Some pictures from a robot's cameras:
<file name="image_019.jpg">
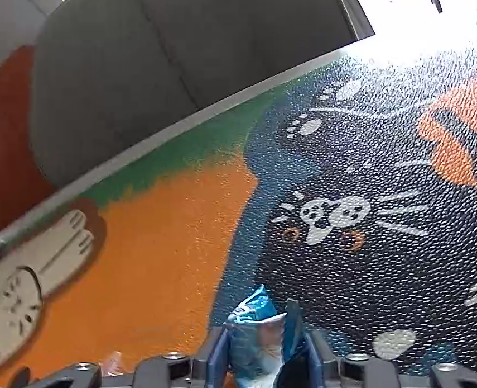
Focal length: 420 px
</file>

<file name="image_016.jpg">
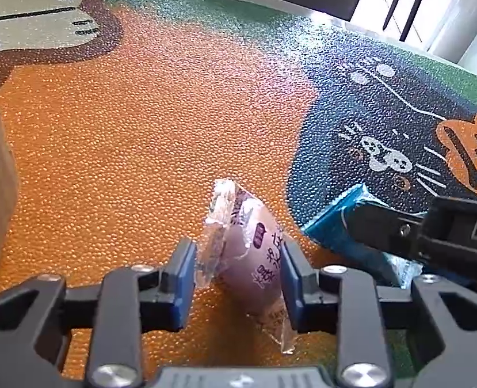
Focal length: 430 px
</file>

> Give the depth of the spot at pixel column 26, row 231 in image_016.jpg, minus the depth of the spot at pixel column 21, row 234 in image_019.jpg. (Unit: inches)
-10.8
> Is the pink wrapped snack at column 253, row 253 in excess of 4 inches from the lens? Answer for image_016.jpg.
Yes.
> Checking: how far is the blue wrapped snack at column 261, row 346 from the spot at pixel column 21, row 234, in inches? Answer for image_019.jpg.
16.3
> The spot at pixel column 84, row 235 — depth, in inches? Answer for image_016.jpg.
7.1
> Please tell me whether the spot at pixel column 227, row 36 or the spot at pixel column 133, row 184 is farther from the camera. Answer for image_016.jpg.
spot at pixel column 227, row 36
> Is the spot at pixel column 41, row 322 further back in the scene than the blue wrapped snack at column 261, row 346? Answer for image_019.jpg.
Yes.
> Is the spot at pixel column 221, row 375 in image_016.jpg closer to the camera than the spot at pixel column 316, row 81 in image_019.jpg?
Yes.
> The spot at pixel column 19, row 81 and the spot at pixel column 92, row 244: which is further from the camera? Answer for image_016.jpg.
spot at pixel column 19, row 81
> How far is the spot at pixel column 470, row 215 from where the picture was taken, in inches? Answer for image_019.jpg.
6.3
